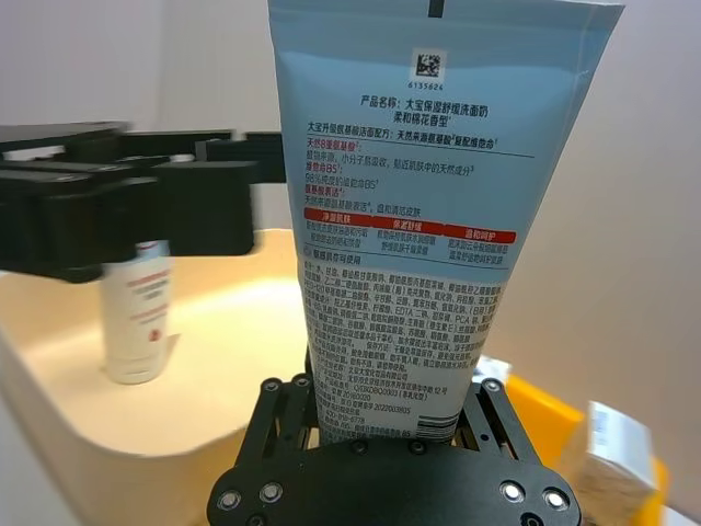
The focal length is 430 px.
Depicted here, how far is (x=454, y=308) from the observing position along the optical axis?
0.315 feet

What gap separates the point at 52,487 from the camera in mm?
269

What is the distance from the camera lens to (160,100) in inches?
28.60

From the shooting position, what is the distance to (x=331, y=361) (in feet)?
0.372

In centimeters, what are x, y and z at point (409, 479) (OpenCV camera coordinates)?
(1.5, 5.6, 11.1)

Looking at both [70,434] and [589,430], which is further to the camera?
[589,430]

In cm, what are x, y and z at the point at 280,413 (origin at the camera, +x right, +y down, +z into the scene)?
(-2.4, 5.0, 14.4)

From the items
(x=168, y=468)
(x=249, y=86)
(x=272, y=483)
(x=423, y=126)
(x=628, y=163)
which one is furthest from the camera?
(x=249, y=86)

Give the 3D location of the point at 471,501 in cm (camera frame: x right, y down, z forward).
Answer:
(2.9, 5.9, 10.5)

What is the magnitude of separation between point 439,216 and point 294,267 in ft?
1.641

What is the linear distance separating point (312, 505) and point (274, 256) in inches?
18.53

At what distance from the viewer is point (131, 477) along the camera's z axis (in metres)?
0.218

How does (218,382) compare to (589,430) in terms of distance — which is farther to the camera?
(218,382)

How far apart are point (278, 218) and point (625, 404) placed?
45.3 centimetres

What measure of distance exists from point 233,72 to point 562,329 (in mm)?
532

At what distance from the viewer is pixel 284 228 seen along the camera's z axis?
598mm

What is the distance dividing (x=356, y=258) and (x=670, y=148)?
0.342 metres

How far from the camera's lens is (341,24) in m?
0.070

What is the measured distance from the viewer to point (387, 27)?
2.72 inches

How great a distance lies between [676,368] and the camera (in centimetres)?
34.4

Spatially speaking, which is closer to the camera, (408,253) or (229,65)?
(408,253)

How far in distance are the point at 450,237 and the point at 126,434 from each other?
1.082ft

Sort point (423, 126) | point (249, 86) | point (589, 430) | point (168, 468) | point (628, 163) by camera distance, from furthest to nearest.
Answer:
1. point (249, 86)
2. point (628, 163)
3. point (589, 430)
4. point (168, 468)
5. point (423, 126)
